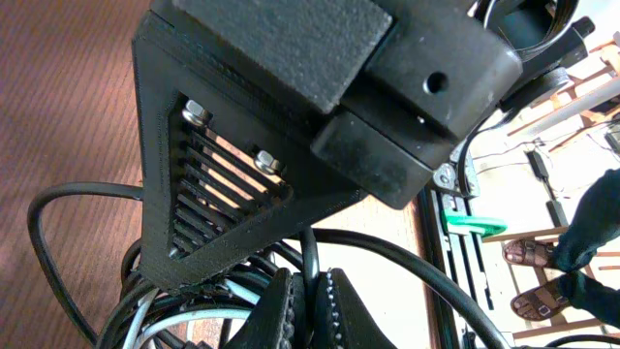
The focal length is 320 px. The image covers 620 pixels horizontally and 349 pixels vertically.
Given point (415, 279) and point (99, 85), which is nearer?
point (99, 85)

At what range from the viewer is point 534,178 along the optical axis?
212.3cm

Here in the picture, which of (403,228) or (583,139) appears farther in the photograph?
(583,139)

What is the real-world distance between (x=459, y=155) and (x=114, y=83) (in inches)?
12.86

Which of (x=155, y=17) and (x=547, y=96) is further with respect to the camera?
(x=547, y=96)

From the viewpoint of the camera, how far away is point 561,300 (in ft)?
4.03

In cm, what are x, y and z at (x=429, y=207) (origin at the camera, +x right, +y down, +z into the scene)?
(11.7, 3.3, 31.3)

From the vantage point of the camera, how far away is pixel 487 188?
1810 mm

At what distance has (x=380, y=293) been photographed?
0.26 m

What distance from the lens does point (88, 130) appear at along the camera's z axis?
8.46 inches

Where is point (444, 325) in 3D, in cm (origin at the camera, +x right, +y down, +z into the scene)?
(11.3, 12.9, 26.8)

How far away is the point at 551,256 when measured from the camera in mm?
1284

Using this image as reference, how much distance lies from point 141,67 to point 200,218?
4.5 centimetres

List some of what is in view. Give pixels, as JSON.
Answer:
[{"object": "black cable", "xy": [407, 264]}, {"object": "white cable", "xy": [189, 315]}]

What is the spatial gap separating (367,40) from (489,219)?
32.2 cm

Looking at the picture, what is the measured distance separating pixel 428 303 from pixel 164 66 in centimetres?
28.7

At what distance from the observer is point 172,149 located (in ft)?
0.27

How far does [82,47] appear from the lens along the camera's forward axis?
0.785 ft
